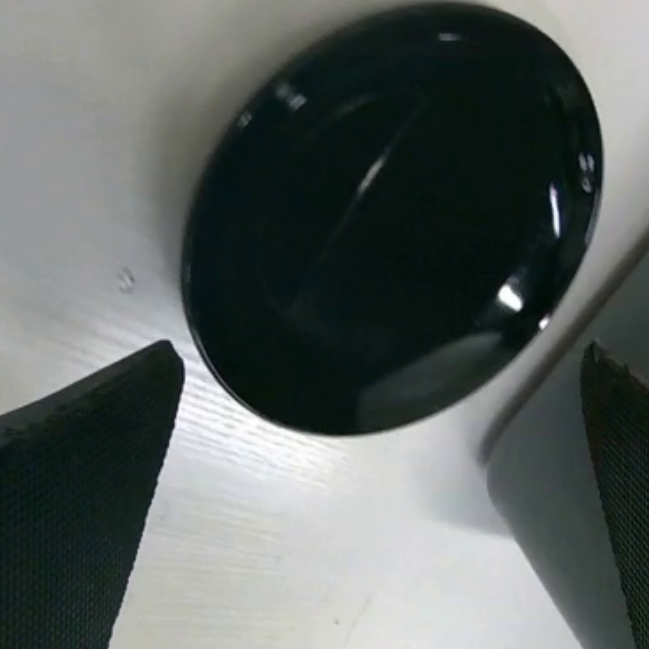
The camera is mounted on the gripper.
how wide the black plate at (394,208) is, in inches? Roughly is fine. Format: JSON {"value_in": 6}
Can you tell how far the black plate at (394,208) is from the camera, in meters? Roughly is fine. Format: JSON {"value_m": 0.21}
